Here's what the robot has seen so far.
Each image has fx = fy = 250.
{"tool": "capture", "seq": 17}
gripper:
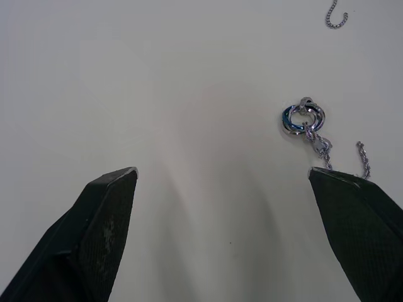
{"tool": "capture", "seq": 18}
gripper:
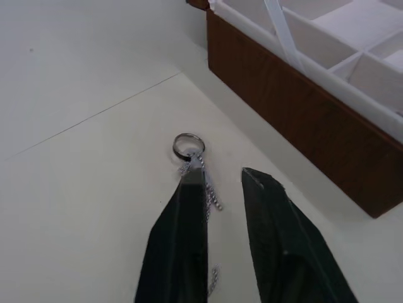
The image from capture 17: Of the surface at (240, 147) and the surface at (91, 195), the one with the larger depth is the surface at (240, 147).
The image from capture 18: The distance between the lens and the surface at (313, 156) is 5.9 inches.
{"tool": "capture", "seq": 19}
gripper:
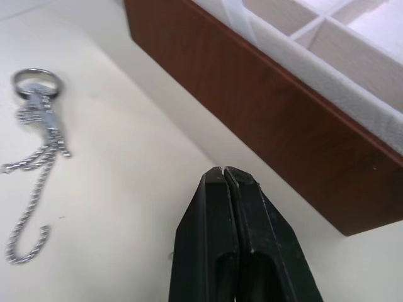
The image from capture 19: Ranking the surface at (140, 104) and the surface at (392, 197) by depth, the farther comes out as the surface at (140, 104).
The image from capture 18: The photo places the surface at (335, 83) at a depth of 4.6 inches.
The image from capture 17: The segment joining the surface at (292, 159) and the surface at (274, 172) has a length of 0.5 inches.
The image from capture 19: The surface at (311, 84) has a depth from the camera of 3.3 inches.
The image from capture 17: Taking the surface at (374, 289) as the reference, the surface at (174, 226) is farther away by 2.8 inches.
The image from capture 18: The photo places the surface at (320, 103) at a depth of 4.9 inches.
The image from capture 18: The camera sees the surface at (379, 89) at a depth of 6.7 inches.
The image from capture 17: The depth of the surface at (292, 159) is 5.5 inches.
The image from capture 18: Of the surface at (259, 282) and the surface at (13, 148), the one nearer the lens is the surface at (259, 282).
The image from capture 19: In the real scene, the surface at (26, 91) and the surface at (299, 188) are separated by 5.9 inches, point to point.
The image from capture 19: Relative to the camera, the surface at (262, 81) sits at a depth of 3.8 inches.
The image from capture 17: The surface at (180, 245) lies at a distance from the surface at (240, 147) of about 2.5 inches.
